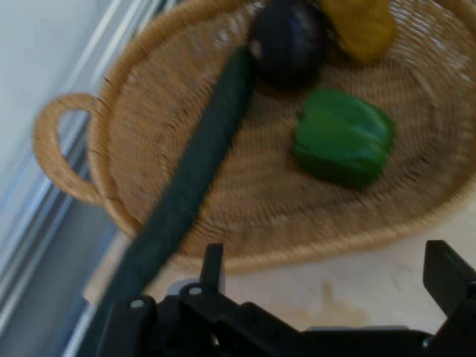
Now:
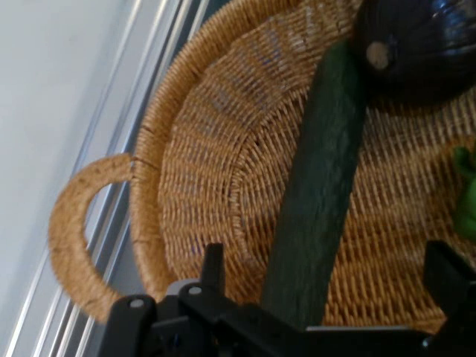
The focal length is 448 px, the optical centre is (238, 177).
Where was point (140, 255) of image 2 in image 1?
[92, 160]
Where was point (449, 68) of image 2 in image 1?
[297, 62]
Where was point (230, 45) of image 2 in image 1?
[170, 38]
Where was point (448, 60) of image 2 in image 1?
[296, 57]
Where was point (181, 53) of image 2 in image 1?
[136, 36]
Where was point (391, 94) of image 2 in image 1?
[267, 79]
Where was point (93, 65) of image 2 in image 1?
[68, 52]
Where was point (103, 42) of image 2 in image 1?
[78, 36]
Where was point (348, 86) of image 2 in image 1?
[243, 72]
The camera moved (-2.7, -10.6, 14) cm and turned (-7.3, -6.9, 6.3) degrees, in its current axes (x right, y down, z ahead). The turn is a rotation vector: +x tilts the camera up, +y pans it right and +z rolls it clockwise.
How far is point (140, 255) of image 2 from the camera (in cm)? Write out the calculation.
Same point in image 1: (92, 160)
Lens distortion: small
Corrected for the turn = (92, 160) rotated by (7.3, 6.9, -6.3) degrees = (144, 117)
Shift in y = 117 - 255 = -138 px
Pixels from centre = 117 - 177 = -60 px
Depth = (focal length * move down - pixels from centre * move ahead) / shift = (448 * (-10.6) - (-60) * 14) / (-138) = (-4748.8 - (-840)) / (-138) = -3908.8 / (-138) = 28.3 cm
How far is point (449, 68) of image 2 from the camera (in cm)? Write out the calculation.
Same point in image 1: (297, 62)
Lens distortion: small
Corrected for the turn = (297, 62) rotated by (7.3, 6.9, -6.3) degrees = (340, -14)
Shift in x = 340 - 449 = -109 px
Pixels from centre = 340 - 238 = 102 px
Depth = (focal length * move right - pixels from centre * move ahead) / shift = (448 * (-2.7) - 102 * 14) / (-109) = (-1209.6 - 1428) / (-109) = -2637.6 / (-109) = 24.2 cm
